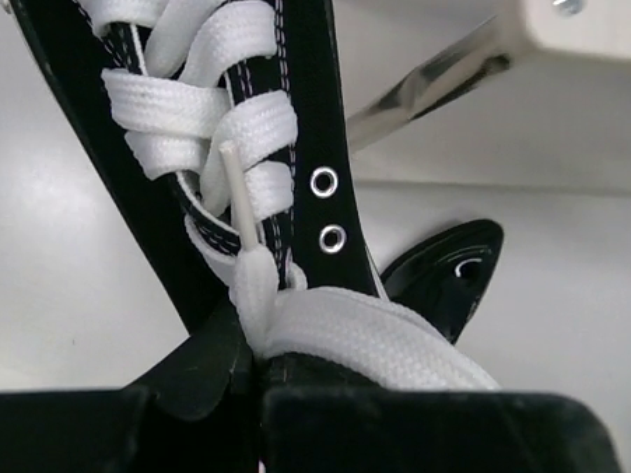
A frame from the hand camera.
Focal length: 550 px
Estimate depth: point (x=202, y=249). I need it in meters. Approx. 0.135 m.
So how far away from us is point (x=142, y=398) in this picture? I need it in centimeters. Approx. 3.9 cm.
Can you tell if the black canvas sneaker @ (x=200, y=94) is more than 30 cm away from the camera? No.
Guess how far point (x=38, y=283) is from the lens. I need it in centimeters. Approx. 45.0 cm.
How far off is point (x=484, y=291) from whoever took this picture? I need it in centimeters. Approx. 54.1 cm.
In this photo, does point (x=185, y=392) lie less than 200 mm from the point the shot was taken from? Yes.
